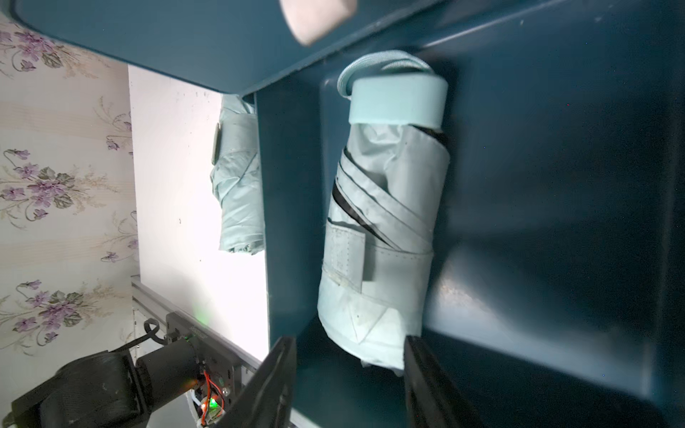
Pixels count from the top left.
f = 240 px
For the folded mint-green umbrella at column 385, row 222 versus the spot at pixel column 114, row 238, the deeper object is the spot at pixel column 114, row 238.
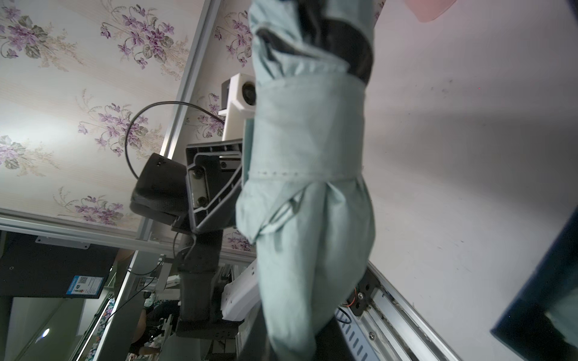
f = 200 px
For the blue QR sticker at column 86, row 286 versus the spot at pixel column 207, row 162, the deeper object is the blue QR sticker at column 86, row 286.
